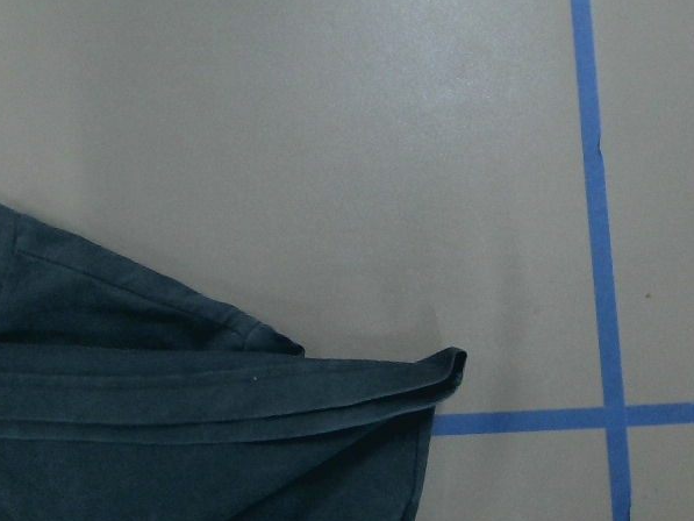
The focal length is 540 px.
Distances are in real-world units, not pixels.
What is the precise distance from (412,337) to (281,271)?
0.237 ft

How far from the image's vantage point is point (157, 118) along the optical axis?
275 mm

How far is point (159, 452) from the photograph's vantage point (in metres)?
0.259

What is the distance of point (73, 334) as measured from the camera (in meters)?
0.267

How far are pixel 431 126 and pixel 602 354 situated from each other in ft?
0.460

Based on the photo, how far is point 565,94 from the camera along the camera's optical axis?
0.272 metres

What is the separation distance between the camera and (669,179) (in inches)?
10.56

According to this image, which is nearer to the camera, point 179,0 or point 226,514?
point 226,514

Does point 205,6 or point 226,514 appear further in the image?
point 205,6

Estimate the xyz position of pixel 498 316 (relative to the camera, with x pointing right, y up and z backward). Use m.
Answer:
(0.074, -0.028, -0.265)

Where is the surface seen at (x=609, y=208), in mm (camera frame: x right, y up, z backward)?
(131, 26, -268)

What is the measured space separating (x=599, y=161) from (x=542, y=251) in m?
0.054

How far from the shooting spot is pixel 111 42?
0.912ft

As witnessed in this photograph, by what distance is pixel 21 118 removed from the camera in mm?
276

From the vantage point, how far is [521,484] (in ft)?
0.848

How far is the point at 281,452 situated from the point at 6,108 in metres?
0.225

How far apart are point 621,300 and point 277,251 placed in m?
0.171

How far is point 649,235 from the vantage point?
0.874ft

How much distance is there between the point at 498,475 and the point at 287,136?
19.5 cm

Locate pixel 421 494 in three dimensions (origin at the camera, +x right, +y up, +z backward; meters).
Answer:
(0.036, -0.112, -0.258)
